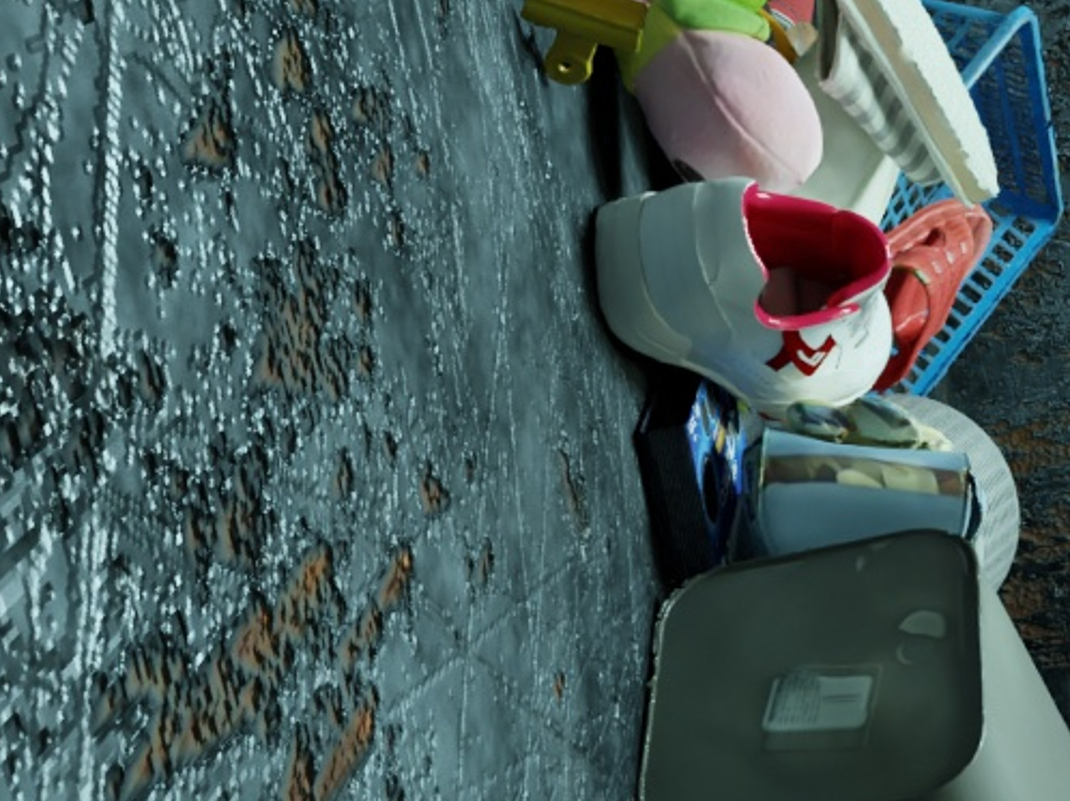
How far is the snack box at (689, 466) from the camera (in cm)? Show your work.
Edges: (689, 374), (671, 587)
Actual size ~ 10.8 cm
Size in the image = sqrt((689 - 671)**2 + (587 - 374)**2) = 214 px
Focal length ~ 1970 px
Distance = focal length * actual size / size in the image = 1970 * 10.8 / 214 = 99.4 cm
